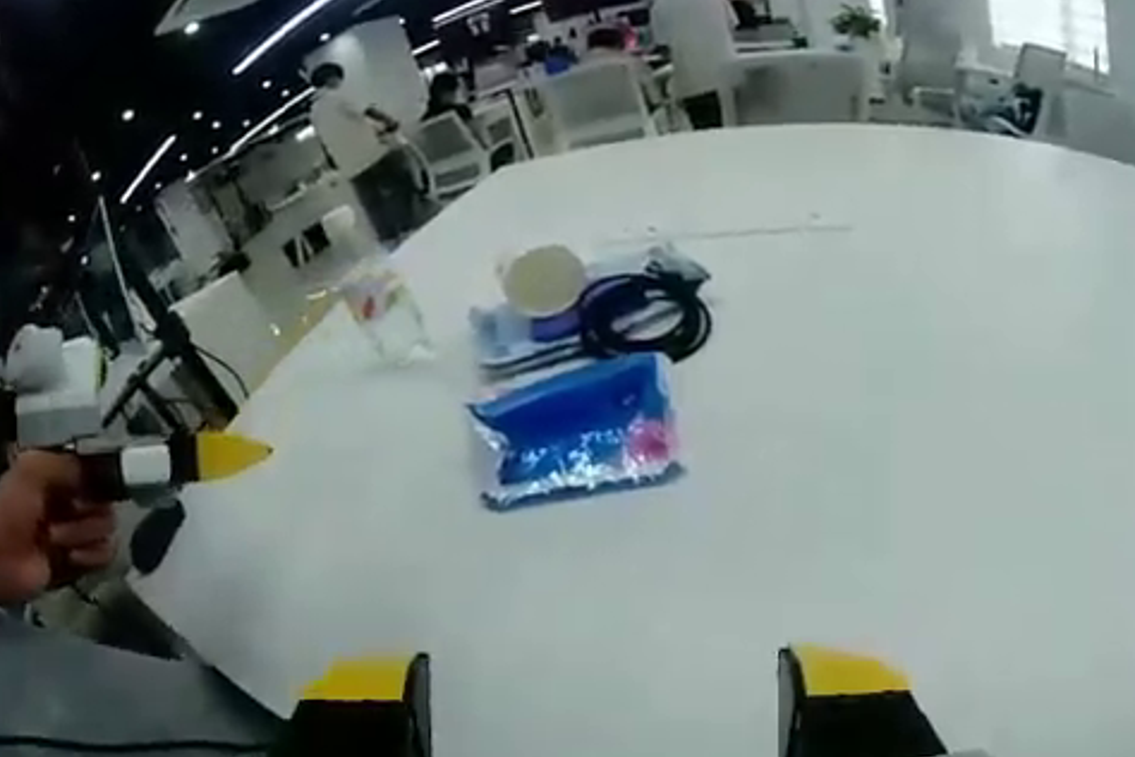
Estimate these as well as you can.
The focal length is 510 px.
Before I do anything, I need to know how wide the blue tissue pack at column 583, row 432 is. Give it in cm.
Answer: 8.0
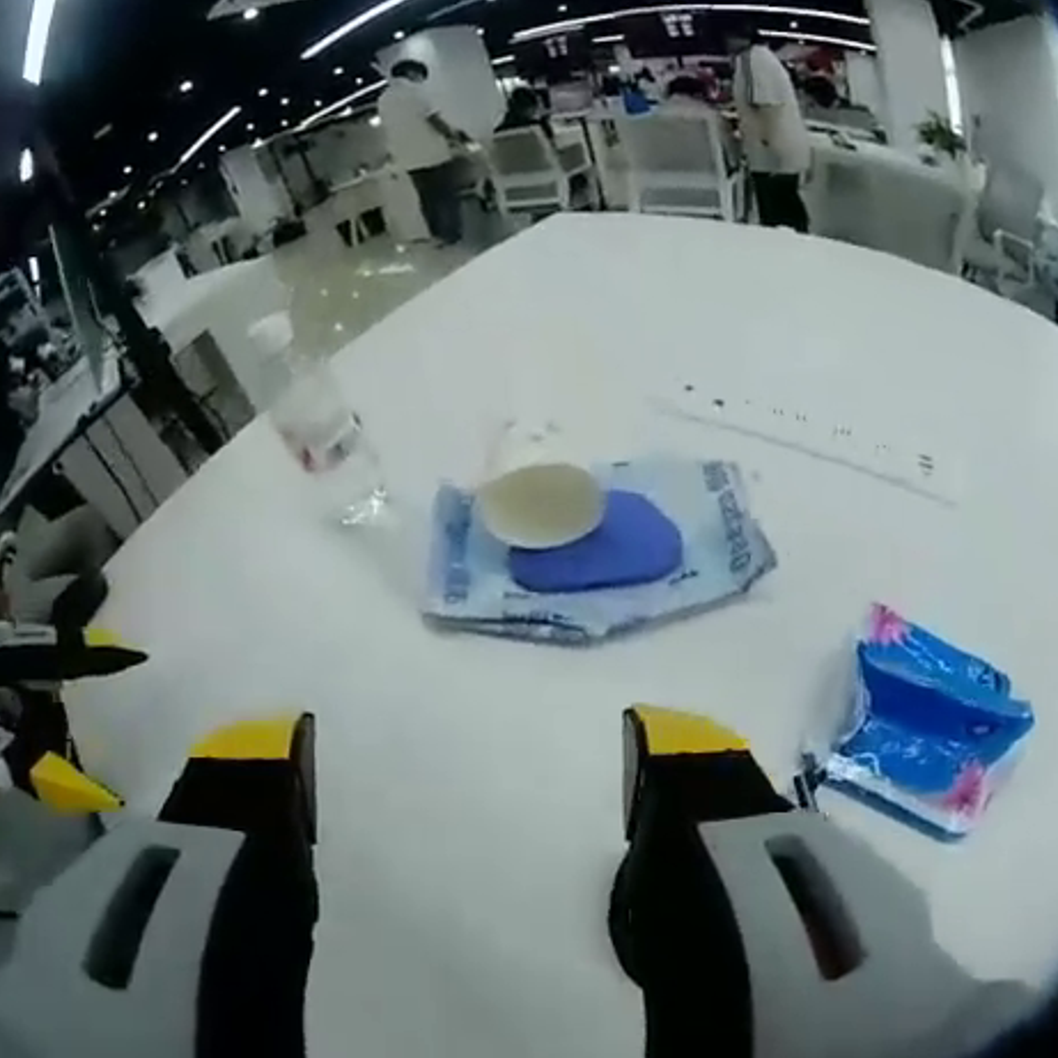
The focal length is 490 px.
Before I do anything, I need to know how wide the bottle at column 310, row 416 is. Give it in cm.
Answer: 5.2
